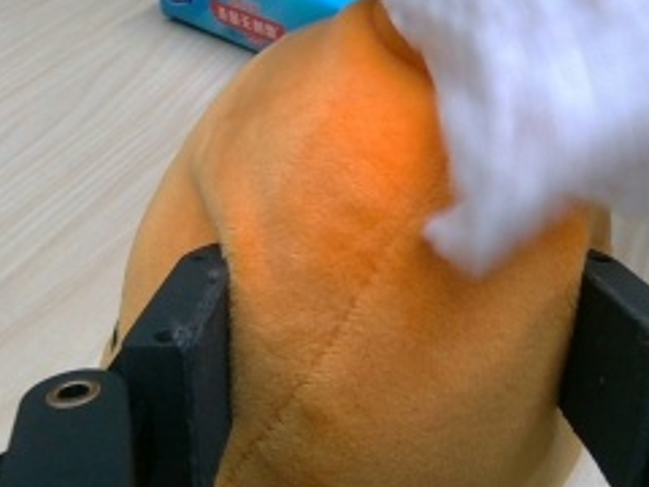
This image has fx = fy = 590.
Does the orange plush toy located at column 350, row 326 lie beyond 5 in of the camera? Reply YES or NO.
NO
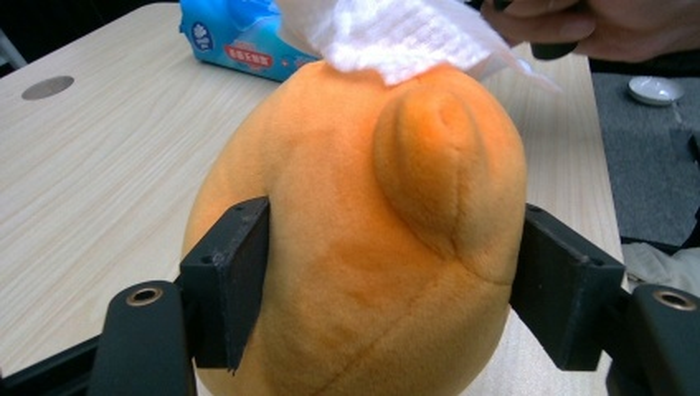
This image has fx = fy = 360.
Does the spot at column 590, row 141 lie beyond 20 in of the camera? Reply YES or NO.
NO
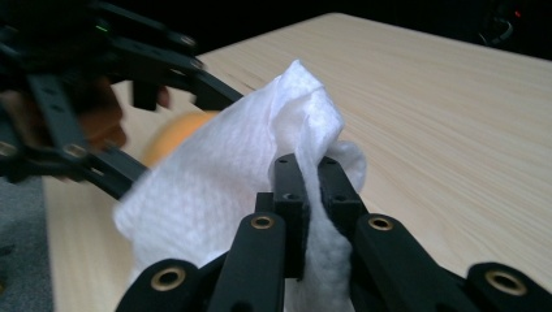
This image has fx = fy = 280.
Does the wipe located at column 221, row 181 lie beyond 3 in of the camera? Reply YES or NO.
YES
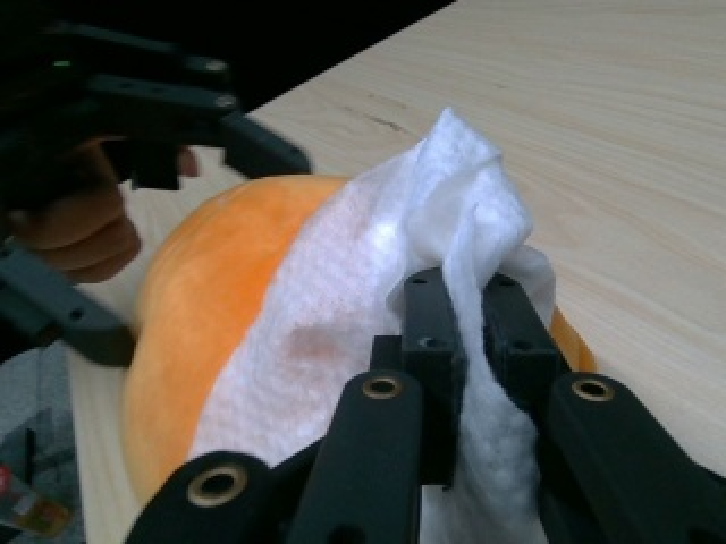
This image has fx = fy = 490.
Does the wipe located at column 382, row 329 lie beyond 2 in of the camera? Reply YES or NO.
YES
